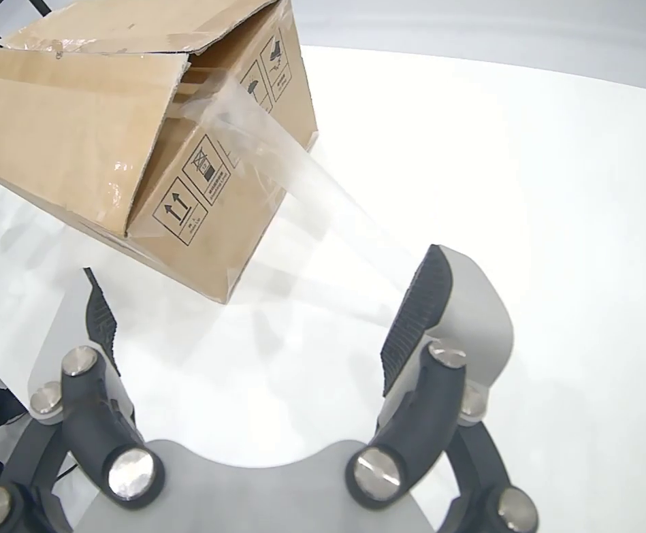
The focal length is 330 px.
the spot at pixel (128, 382) camera distance = 12.8 inches.
distant one of the spot at pixel (482, 363), the box seen at (131, 127) = The box seen at (131, 127).
more remote of the spot at pixel (64, 254) and the spot at pixel (363, 5) = The spot at pixel (363, 5).
the spot at pixel (12, 516) or the spot at pixel (79, 32) farther away = The spot at pixel (79, 32).
true distance the spot at pixel (79, 32) to the box seen at (131, 127) = 7.8 inches.
